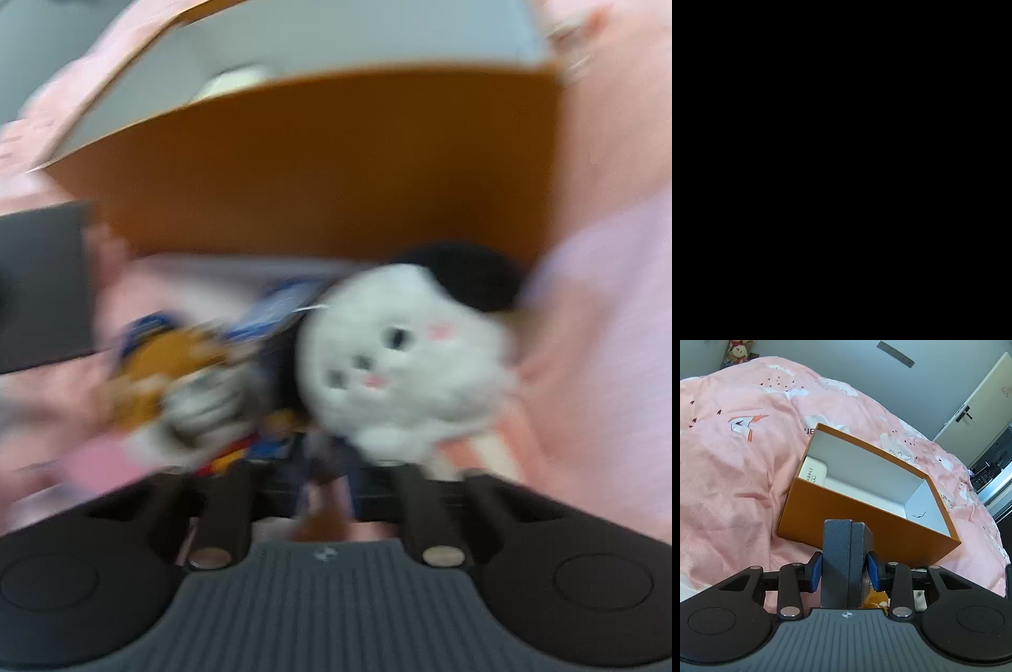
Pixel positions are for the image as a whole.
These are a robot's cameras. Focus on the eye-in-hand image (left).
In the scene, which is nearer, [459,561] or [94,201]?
[459,561]

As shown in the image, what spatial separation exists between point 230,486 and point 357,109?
0.137 metres

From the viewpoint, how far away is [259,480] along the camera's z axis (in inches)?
3.61

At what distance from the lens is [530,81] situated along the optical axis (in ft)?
0.333

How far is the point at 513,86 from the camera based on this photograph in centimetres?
10.6

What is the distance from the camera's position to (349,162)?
16.6 centimetres

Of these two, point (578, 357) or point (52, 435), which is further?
point (52, 435)

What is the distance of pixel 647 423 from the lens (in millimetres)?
106

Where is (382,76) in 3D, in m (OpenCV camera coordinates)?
(0.017, -0.093, 0.120)

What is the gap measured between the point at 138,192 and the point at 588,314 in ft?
0.839

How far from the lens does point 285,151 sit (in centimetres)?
16.9

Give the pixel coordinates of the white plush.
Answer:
(404, 363)

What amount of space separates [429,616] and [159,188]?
245 millimetres

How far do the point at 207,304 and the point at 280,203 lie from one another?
0.088 meters

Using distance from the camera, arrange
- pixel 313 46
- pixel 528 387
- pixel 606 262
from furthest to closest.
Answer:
1. pixel 313 46
2. pixel 528 387
3. pixel 606 262

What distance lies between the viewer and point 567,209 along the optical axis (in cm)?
16.0

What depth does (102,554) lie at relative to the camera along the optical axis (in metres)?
0.050

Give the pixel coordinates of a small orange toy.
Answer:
(165, 369)

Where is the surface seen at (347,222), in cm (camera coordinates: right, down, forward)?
(0.7, -6.0, 20.6)
